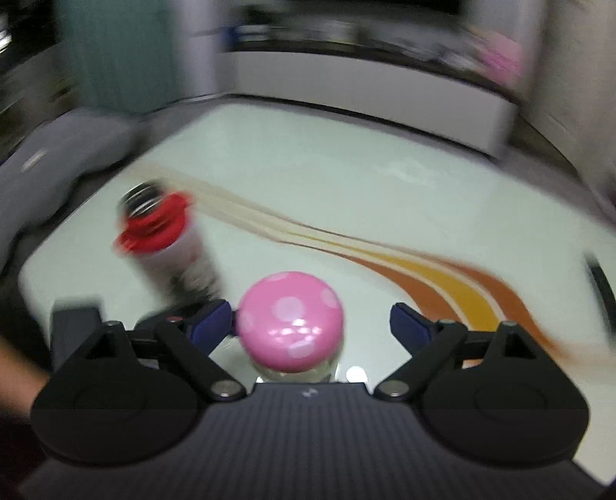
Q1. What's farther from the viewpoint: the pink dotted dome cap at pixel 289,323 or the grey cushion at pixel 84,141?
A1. I think the grey cushion.

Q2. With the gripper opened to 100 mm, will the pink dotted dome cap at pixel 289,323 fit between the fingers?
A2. yep

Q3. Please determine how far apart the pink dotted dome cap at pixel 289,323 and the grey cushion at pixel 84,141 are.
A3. Roughly 42.5 in in a straight line.

